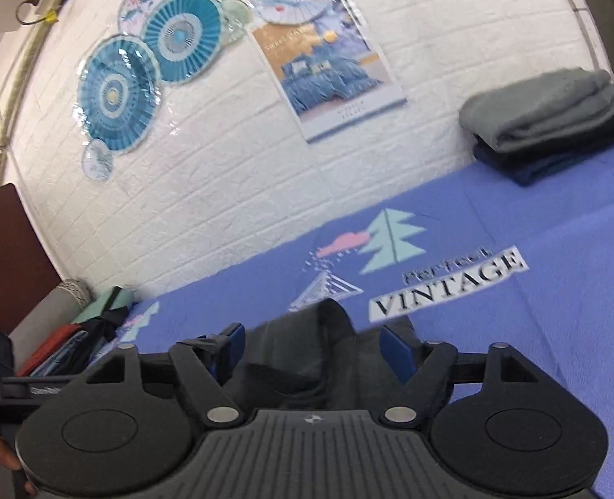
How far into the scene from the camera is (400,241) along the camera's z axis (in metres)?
0.389

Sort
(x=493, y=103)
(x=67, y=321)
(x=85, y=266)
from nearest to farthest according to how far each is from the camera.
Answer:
(x=493, y=103)
(x=67, y=321)
(x=85, y=266)

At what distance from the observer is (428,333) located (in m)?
0.247

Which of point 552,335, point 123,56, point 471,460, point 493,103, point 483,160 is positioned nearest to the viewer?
point 471,460

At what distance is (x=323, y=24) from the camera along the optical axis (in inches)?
16.60

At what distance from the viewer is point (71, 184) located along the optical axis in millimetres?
701

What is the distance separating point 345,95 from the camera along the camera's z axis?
19.04 inches

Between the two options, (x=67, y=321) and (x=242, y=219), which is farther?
(x=67, y=321)

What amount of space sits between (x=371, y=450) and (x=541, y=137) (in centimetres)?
41.5

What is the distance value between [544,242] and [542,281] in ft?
0.188

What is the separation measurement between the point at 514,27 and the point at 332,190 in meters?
0.494

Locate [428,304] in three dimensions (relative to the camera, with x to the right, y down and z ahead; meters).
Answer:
(0.117, 0.053, 0.273)

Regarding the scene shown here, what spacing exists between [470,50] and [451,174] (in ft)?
0.775

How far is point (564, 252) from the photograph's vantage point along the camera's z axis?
21.5 centimetres

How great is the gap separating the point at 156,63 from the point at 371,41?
43.8 centimetres

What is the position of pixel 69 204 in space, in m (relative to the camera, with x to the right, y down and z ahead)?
(-0.757, -0.144, 0.742)

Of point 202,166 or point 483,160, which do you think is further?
point 202,166

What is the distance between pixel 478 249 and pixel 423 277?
70 mm

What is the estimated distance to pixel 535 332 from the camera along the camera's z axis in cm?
18.0

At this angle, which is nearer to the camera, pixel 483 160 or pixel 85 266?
pixel 483 160

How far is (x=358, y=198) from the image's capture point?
1.903 ft

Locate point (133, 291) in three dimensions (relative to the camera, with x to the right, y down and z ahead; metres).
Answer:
(-0.544, 0.130, 0.838)

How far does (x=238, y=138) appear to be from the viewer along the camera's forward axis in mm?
563
